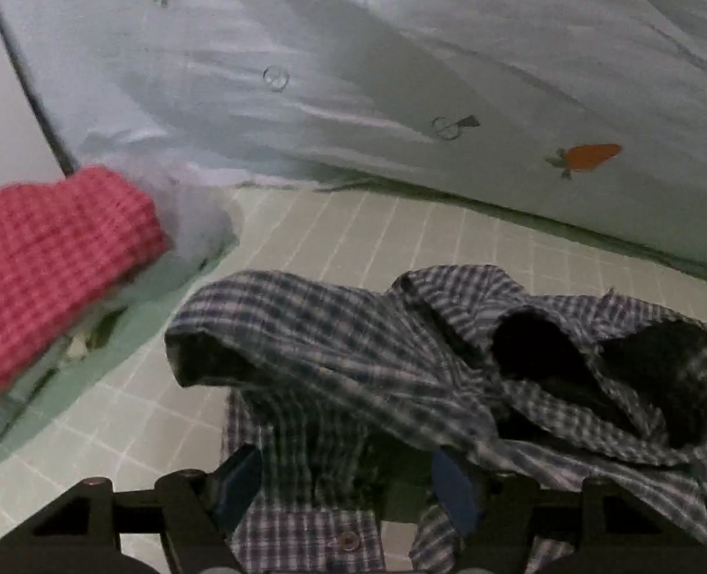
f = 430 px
The image puts the surface at (620, 200) at a depth of 398 mm.
The actual distance between the surface at (506, 209) and the surface at (225, 242) is close to 310 mm.
Looking through the camera, the surface at (530, 268) is about 394 mm away.
